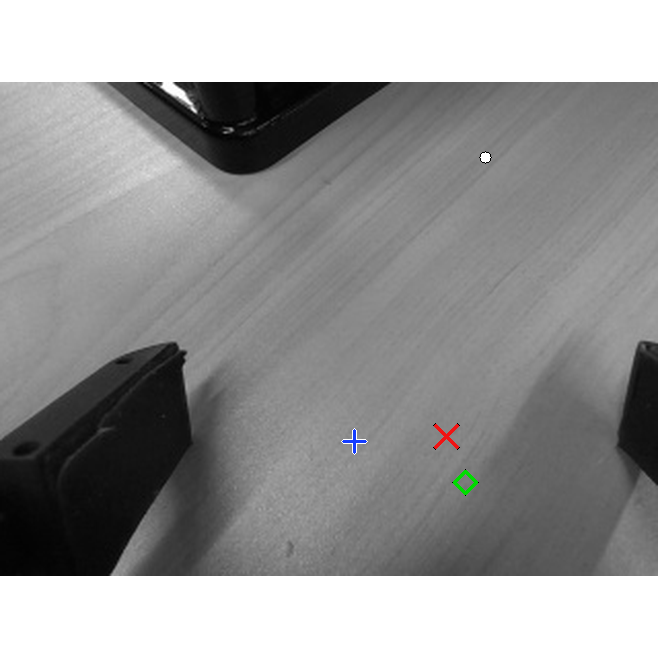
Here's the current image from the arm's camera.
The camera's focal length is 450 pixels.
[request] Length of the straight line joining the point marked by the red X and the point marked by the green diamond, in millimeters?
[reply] 10 mm
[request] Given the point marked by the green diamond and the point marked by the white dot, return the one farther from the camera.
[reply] the point marked by the white dot
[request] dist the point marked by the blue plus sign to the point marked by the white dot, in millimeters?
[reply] 94 mm
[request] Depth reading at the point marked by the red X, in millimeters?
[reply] 96 mm
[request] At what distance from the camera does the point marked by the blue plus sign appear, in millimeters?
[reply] 96 mm
